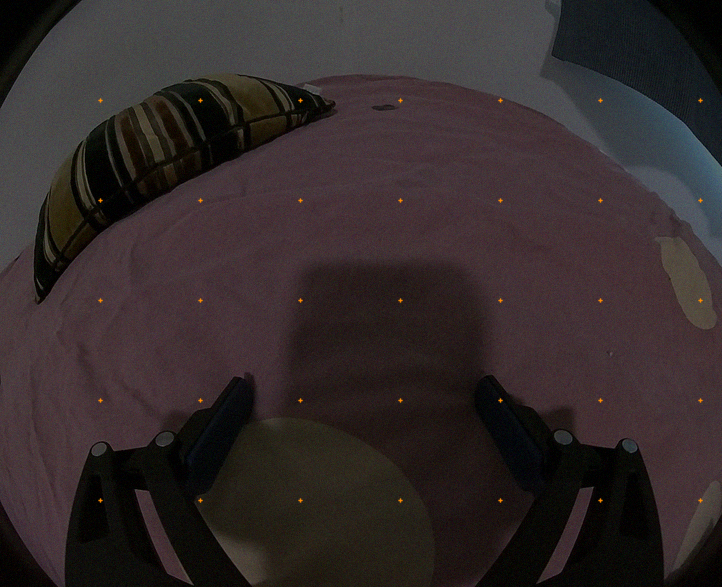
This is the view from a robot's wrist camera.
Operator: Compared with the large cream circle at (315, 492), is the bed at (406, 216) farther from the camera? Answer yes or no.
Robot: Yes
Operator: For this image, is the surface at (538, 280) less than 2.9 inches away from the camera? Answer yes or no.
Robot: No
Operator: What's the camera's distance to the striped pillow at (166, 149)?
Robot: 7.3 inches.
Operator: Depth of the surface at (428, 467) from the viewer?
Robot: Around 3.0 inches.
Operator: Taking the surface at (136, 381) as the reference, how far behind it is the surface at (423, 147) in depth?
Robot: Just about 4.1 inches.
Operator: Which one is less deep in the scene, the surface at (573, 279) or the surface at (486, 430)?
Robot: the surface at (486, 430)
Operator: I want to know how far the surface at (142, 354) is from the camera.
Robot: Looks like 3.9 inches.
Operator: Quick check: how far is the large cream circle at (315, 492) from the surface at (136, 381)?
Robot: About 3.6 inches, straight-line.
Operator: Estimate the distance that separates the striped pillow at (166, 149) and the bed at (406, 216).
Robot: My estimate is 9.3 inches.
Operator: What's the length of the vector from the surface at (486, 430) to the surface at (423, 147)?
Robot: Around 7.9 inches, point to point.
